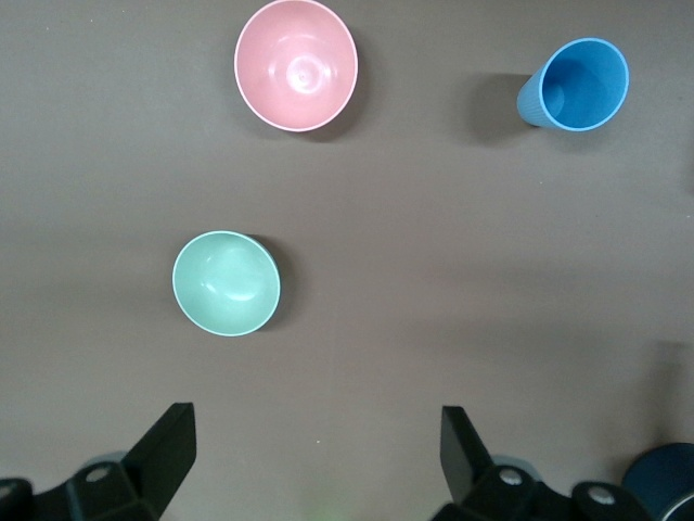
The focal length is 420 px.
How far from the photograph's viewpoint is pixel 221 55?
1.655 ft

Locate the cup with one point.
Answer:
(579,86)

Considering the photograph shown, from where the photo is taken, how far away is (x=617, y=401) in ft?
1.90

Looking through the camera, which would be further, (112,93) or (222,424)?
(222,424)

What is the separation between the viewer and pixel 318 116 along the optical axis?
1.606ft

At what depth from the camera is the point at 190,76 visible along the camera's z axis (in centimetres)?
51.2

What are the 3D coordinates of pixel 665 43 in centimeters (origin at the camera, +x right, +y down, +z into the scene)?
(36.0, -24.9, 47.6)

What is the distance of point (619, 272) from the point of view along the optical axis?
21.21 inches

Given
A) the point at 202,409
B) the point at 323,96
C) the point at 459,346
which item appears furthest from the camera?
the point at 202,409

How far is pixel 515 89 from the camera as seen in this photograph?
496 millimetres

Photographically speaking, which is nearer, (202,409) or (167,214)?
(167,214)

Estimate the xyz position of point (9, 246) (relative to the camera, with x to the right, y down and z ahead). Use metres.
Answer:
(-0.472, -0.021, 0.576)

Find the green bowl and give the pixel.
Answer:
(225, 282)

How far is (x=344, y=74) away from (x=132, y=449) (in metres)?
0.45

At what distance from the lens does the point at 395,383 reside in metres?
0.59

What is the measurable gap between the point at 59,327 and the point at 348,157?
48.2 centimetres

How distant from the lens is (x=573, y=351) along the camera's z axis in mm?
567

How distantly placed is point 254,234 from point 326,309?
140 mm

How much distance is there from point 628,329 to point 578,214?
0.17 m
